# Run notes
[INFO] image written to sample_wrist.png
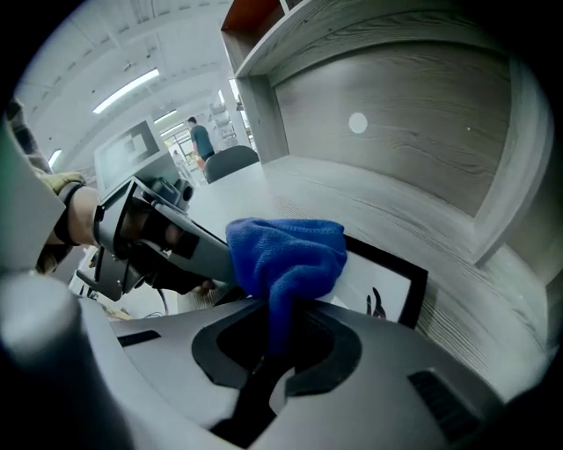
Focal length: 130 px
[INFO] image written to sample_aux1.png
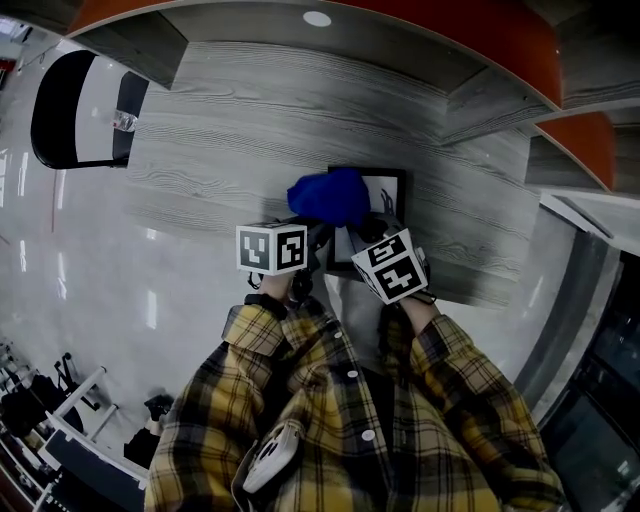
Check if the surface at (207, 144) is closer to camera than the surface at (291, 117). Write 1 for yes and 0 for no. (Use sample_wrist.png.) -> 0
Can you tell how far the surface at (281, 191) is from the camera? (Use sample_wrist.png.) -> 298mm.
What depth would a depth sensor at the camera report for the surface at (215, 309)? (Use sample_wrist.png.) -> 73mm.
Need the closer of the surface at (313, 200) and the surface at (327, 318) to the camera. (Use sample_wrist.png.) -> The surface at (327, 318).
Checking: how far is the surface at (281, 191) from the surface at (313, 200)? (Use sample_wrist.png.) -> 90mm.
